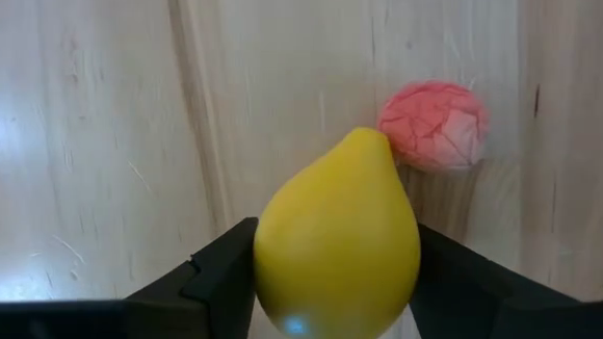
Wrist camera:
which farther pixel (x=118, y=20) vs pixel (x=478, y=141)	Pixel (x=118, y=20)
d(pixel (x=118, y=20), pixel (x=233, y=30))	0.037 m
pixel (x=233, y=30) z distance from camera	0.103 m
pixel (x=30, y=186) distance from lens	0.113 m
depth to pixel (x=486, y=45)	0.098 m
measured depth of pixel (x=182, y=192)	0.109 m
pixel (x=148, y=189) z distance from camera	0.110 m
